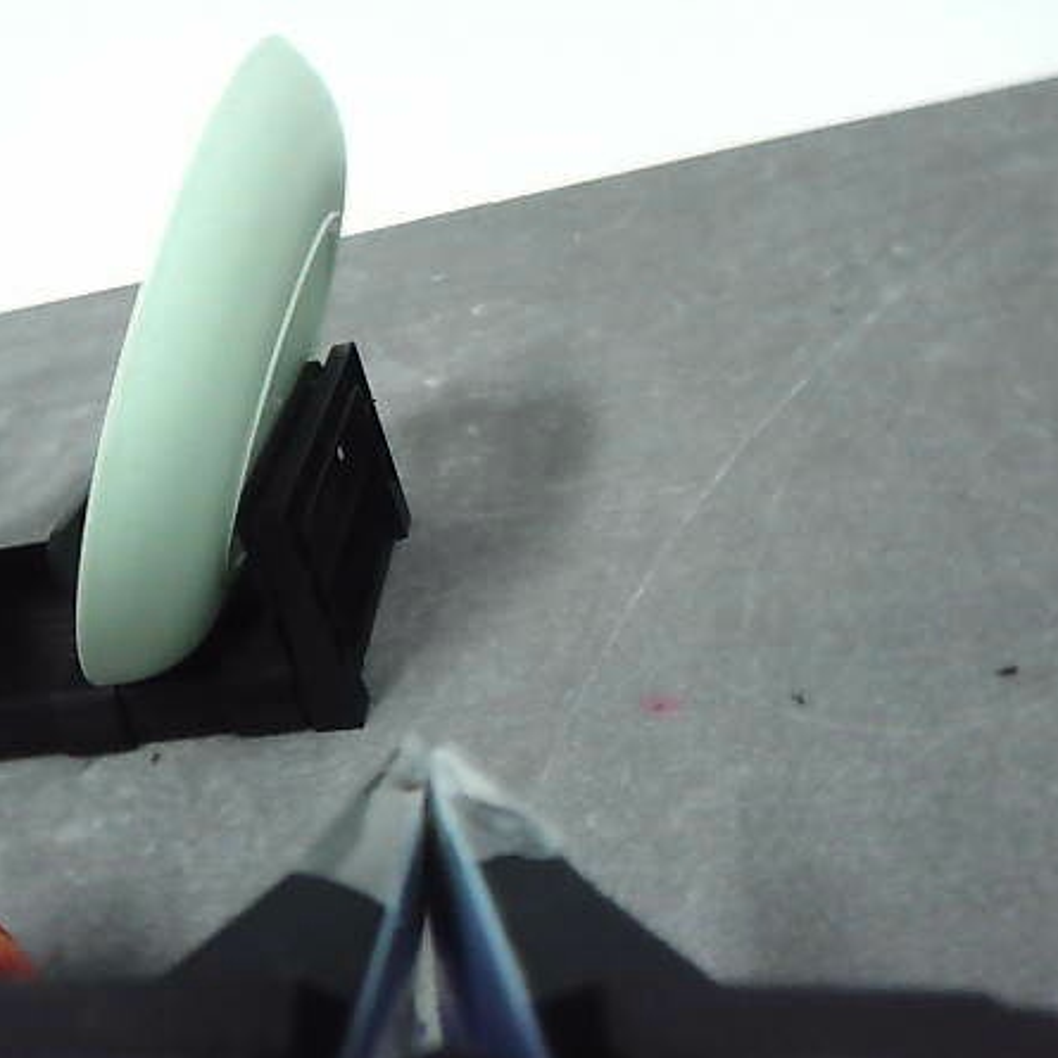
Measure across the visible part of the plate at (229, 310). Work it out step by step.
True size ≈ 17.7 cm
Edge pixels: (97, 680), (314, 74)
Size in pixels = √((314 − 97)² + (680 − 74)²) = 644 px
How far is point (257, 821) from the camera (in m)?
0.309
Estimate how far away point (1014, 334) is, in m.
0.416
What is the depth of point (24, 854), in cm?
32.2
